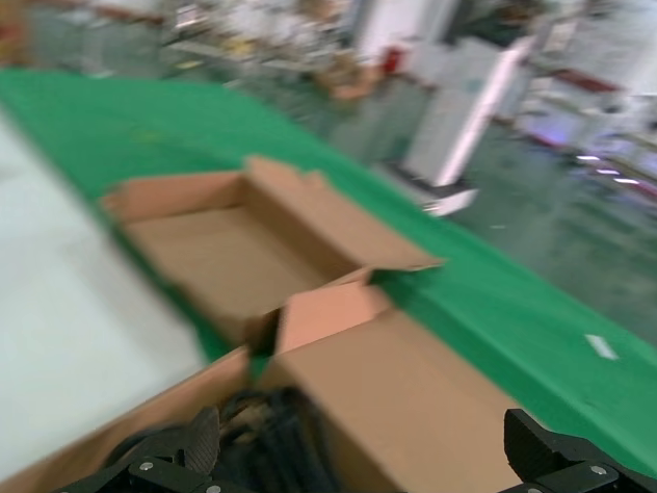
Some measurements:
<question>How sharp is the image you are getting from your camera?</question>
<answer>It is quite blurry, as if the camera was moving, though the gripper fingers look fairly sharp.</answer>
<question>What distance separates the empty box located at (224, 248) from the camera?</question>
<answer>It's roughly 51 centimeters from the lens.</answer>
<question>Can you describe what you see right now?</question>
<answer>Two open cardboard boxes, one holding dark, cable-like items, sit on a green surface beside a white panel, with a cluttered room behind them and black gripper fingers at the bottom edge.</answer>
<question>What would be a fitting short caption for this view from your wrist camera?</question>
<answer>Open cardboard boxes on green covering</answer>
